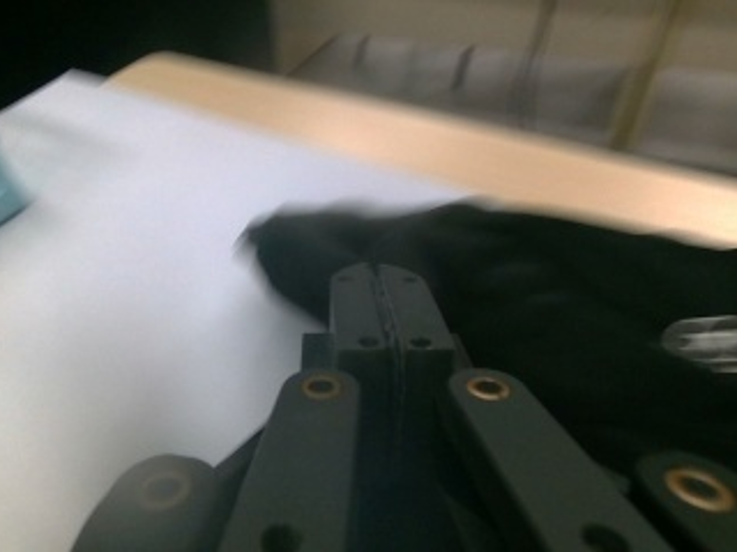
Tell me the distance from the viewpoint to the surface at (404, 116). Roughly 17.0 in.
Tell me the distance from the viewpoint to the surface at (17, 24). Roughly 27.5 in.
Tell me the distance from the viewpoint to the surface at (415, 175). Roughly 13.1 in.
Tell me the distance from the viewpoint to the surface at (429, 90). Roughly 57.9 in.
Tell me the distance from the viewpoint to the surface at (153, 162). Roughly 14.4 in.
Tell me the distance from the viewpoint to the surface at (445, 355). Roughly 3.2 in.
